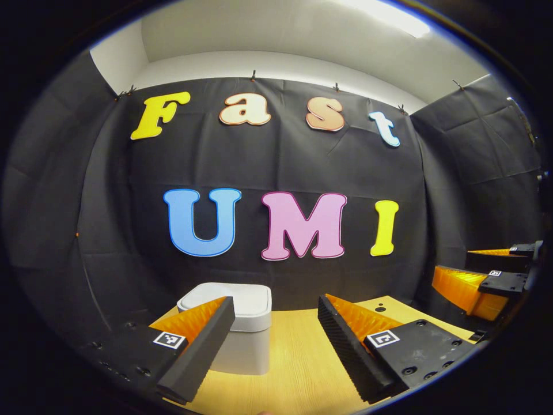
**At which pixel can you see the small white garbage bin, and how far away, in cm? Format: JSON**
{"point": [246, 331], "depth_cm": 27.0}

